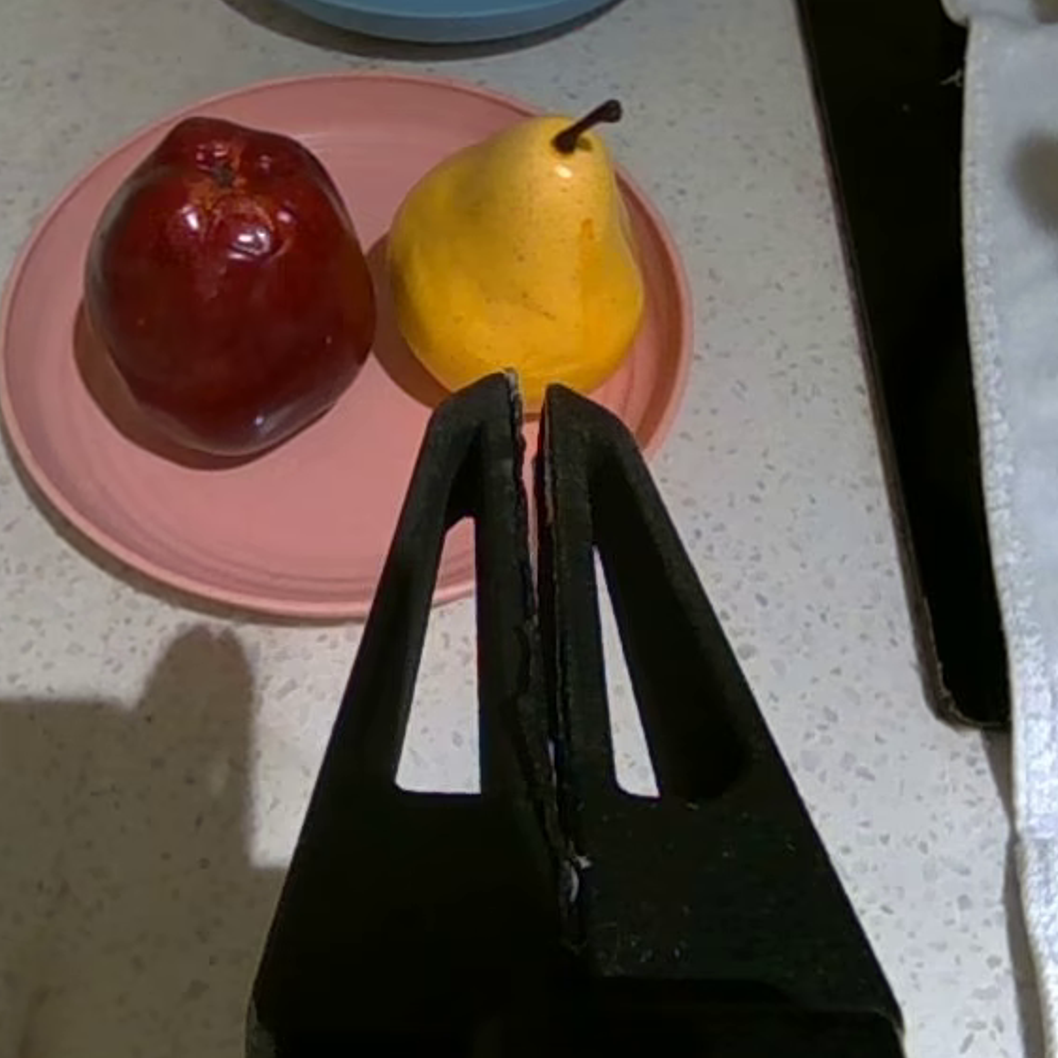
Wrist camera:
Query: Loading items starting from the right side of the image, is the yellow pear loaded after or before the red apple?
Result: before
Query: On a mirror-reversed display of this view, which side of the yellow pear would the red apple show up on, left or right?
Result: right
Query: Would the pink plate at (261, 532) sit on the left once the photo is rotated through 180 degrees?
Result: no
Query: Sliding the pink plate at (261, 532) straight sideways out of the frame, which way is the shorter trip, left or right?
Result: left
